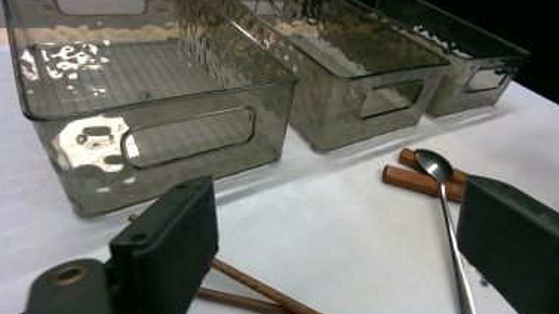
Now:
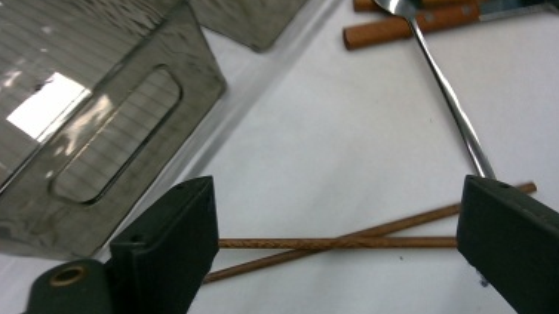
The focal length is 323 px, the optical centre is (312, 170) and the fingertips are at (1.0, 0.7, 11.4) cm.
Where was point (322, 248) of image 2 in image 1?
[295, 313]
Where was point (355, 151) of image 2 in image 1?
[358, 253]
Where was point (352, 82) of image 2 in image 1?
[377, 203]
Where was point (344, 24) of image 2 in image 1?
[388, 163]
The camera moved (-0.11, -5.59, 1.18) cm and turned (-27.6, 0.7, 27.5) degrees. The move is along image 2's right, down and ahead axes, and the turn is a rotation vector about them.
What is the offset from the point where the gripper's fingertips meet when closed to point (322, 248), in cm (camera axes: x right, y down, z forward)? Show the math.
In image 1: (295, 313)
Lens distortion: small
Without the rotation = (295, 313) rotated by (27.6, -0.7, -27.5) degrees = (320, 148)
Shift in y = 148 − 248 = -100 px
Pixels from centre = 148 − 170 = -22 px
Depth = (focal length × move down − pixels from centre × move ahead) / shift = (323 × (-5.59) − (-22) × 1.18) / (-100) = (-1805.57 − (-25.96)) / (-100) = -1779.61 / (-100) = 17.8 cm
Right of the camera = (x − centre x) × depth / focal length = (322 − 312) × 17.8 / 323 = 0.6 cm
Down from the camera = (y − centre y) × depth / focal length = (248 − 170) × 17.8 / 323 = 4.3 cm
Offset = (right, down, depth) − fingertips = (0.6, 4.3, 17.8) − (1.0, 0.7, 11.4) = (-0.4, 3.6, 6.4) cm
Between the fingers? no
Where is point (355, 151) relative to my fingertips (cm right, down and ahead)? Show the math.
In image 1: (358, 253)
Lens distortion: small
Without the rotation = (358, 253) rotated by (27.6, -0.7, -27.5) degrees = (350, 70)
Shift in y = 70 − 151 = -81 px
Pixels from centre = 70 − 170 = -100 px
Depth = (focal length × move down − pixels from centre × move ahead) / shift = (323 × (-5.59) − (-100) × 1.18) / (-81) = (-1805.57 − (-118)) / (-81) = -1687.57 / (-81) = 20.8 cm
Right of the camera = (x − centre x) × depth / focal length = (355 − 312) × 20.8 / 323 = 2.8 cm
Down from the camera = (y − centre y) × depth / focal length = (151 − 170) × 20.8 / 323 = -1.2 cm
Offset = (right, down, depth) − fingertips = (2.8, -1.2, 20.8) − (1.0, 0.7, 11.4) = (1.8, -1.9, 9.4) cm
Between the fingers? no
